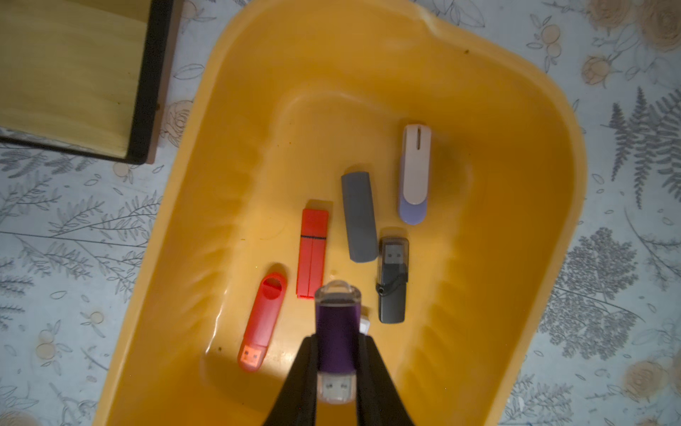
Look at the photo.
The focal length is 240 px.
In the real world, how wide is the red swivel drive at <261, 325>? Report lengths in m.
About 0.018m
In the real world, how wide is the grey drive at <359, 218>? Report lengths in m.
About 0.019m
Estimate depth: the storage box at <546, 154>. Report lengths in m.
About 0.109m
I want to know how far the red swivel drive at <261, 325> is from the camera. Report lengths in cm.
About 16.0cm
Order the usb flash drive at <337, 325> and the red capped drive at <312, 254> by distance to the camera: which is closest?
The usb flash drive
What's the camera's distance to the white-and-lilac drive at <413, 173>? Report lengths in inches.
About 6.0in
